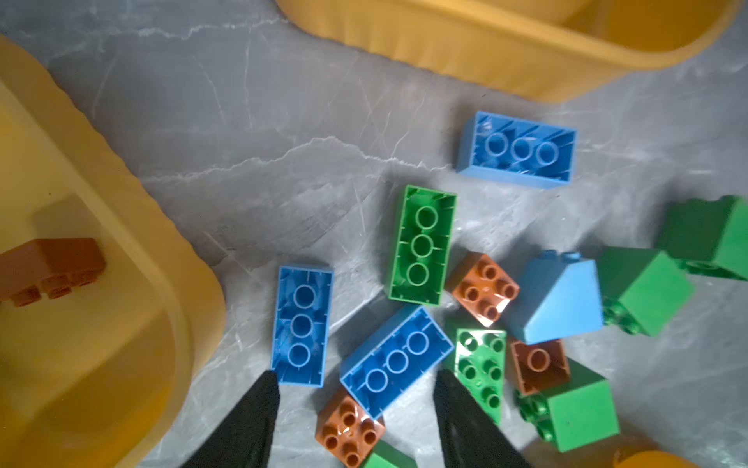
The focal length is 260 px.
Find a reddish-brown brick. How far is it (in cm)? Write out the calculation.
Location: (350, 431)
Opposite edges: (322, 410), (372, 449)
Size in the image = √((372 - 322)² + (449 - 410)²) = 63 px
True size ≈ 3.7 cm
Depth = focal length × true size / size in the image = 260 × 3.7 / 63 = 15.3 cm
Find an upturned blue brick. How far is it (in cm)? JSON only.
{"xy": [398, 361], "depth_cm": 16.3}
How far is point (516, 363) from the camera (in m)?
0.161
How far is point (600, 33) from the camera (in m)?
0.174
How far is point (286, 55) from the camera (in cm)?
16.9
